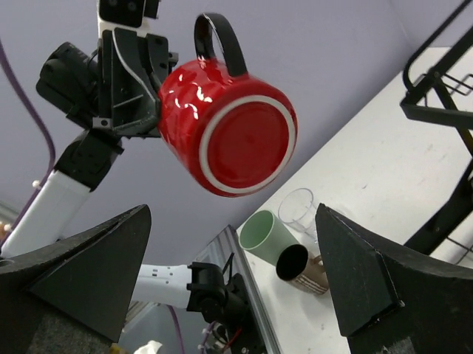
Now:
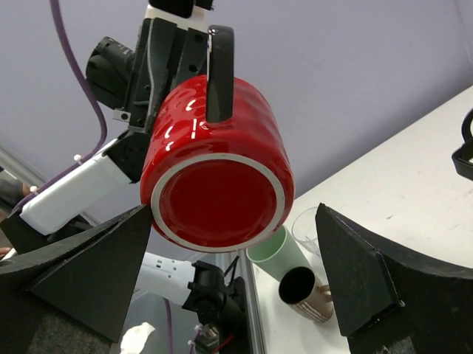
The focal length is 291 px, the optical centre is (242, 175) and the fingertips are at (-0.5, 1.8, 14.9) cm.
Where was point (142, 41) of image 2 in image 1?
[105, 51]
